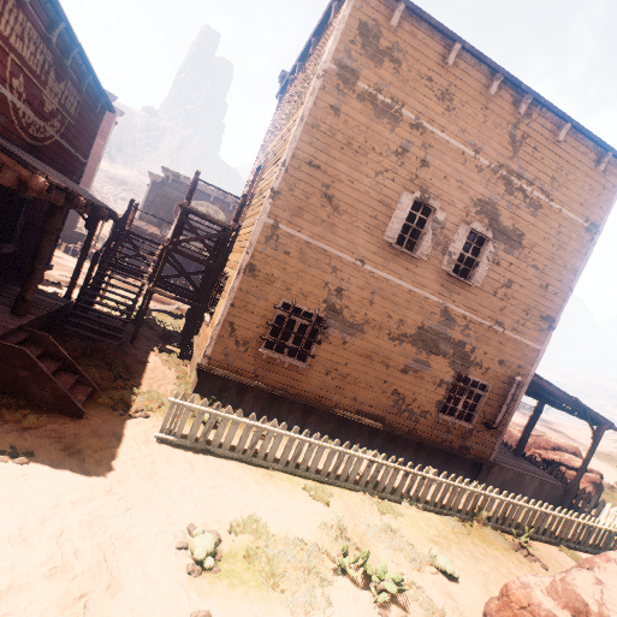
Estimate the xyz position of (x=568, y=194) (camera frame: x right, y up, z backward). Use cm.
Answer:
(773, 342, -1234)

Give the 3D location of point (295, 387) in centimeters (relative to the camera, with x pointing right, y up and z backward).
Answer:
(-40, -219, -1056)

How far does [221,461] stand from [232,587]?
303 cm

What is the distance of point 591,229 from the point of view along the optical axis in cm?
1280

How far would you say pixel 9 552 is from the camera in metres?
3.57

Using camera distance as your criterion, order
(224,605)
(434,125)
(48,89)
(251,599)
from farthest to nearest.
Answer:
1. (434,125)
2. (48,89)
3. (251,599)
4. (224,605)

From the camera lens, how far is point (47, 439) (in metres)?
5.58

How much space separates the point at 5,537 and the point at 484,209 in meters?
12.4

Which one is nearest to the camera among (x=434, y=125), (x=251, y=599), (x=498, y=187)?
(x=251, y=599)

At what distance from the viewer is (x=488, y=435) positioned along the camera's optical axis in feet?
42.3

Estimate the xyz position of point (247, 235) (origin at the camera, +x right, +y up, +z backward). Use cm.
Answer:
(-173, 202, -1058)

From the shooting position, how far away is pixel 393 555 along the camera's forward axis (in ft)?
22.0

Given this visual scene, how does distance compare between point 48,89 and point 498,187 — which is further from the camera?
point 498,187

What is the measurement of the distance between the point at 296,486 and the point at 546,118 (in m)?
12.1

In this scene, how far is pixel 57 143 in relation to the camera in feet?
34.1

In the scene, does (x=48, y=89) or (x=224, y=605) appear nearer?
(x=224, y=605)

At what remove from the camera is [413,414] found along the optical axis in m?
11.9

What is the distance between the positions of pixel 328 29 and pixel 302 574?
12424 mm

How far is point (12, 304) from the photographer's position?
7.82 m

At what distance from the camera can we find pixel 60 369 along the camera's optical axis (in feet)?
24.2

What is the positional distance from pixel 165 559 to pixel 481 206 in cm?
1133

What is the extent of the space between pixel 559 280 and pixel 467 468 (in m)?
6.66

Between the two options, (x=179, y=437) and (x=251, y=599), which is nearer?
(x=251, y=599)
